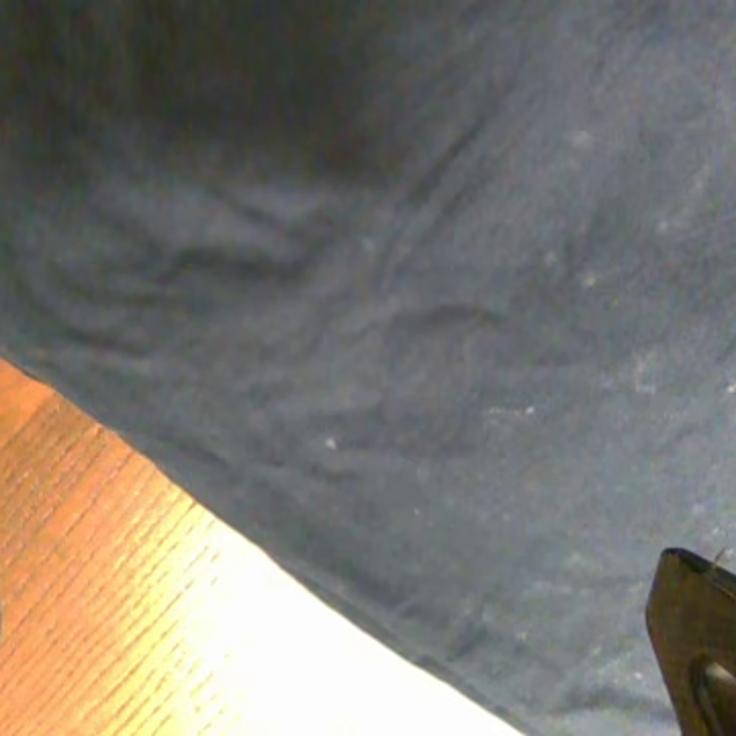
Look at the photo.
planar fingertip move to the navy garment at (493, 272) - 4.7 centimeters right; 1.9 centimeters up
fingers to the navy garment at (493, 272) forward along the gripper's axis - 10.3 centimeters
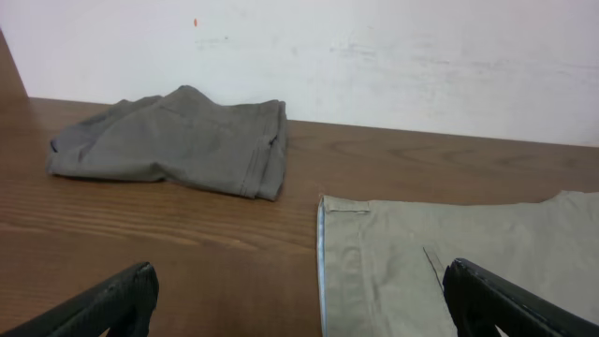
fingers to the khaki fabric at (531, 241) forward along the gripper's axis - 21.6 centimeters
